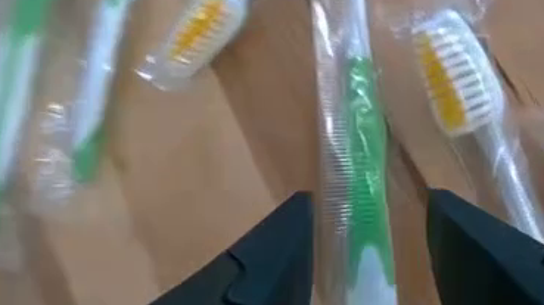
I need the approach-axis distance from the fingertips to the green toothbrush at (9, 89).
0.064 m.
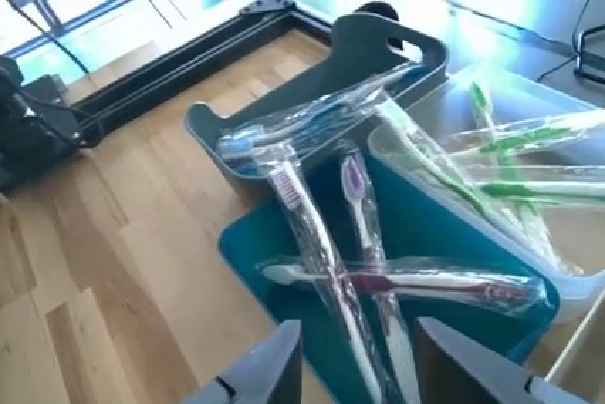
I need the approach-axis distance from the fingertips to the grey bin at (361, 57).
0.389 m.
